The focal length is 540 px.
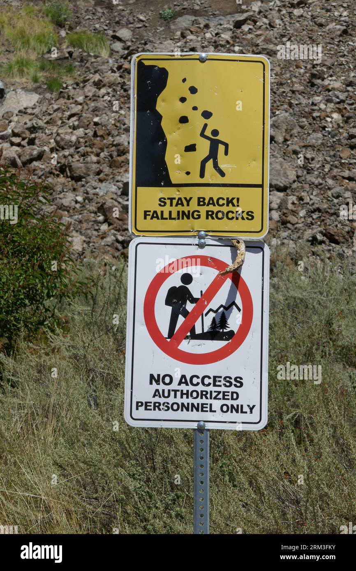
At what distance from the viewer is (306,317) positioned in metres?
6.13

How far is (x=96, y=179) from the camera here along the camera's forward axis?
10219mm

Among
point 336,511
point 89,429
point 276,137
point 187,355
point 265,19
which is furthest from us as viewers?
point 265,19

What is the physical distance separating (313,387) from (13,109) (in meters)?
10.0

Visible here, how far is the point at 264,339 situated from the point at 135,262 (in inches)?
24.8

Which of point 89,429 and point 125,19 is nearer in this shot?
point 89,429

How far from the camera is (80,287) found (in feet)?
21.1

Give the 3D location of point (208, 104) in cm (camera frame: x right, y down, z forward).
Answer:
(13, -76, 224)

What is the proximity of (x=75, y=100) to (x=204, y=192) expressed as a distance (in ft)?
33.9

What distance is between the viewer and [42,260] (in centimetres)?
577

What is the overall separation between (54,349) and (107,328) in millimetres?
636

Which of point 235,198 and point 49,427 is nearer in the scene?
point 235,198

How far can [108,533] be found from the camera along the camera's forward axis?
3.22 m

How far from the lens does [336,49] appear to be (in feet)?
38.7

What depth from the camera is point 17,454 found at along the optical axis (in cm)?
377

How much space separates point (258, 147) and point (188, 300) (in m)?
0.71

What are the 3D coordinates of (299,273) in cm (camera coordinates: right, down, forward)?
(165, -16, 734)

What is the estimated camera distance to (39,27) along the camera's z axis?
46.8 feet

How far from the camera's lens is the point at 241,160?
225 centimetres

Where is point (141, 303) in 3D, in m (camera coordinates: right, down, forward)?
(-0.15, 0.08, 2.26)

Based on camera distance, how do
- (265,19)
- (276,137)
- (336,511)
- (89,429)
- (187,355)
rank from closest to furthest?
(187,355), (336,511), (89,429), (276,137), (265,19)

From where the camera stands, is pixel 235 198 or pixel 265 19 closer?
pixel 235 198

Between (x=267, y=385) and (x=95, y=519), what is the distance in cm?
169
